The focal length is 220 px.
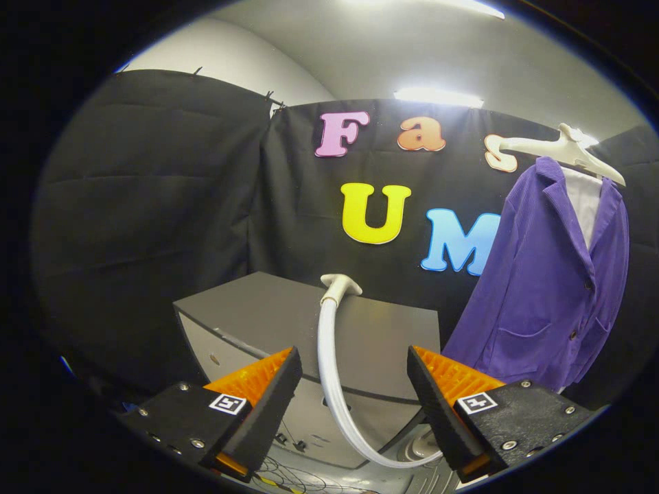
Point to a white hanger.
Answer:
(561,152)

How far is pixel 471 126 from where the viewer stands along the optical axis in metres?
0.749

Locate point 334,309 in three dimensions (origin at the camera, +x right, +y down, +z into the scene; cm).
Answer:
(0.7, 11.9, 35.9)

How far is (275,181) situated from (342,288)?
2.496 ft

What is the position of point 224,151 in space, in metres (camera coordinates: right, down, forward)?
(-0.486, -0.494, 0.859)

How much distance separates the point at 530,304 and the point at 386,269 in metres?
0.690

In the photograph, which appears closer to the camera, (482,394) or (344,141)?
(482,394)

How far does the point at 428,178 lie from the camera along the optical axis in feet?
2.819

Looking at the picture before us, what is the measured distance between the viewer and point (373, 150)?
0.928 metres

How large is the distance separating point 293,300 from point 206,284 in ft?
1.984

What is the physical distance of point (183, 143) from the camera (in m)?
0.666

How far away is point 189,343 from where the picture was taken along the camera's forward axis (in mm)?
408

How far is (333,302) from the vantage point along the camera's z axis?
14.88 inches

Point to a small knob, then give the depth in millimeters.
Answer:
[213, 359], 366 millimeters

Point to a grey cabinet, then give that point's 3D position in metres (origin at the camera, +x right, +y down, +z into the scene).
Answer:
(265, 312), at (-0.130, 0.147, 0.418)

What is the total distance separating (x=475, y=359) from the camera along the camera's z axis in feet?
1.075

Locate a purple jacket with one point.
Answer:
[549,282]

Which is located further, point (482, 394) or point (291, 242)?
point (291, 242)

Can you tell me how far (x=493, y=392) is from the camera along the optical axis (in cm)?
5.7

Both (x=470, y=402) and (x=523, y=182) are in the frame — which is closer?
(x=470, y=402)

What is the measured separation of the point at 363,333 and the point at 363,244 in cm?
65.0
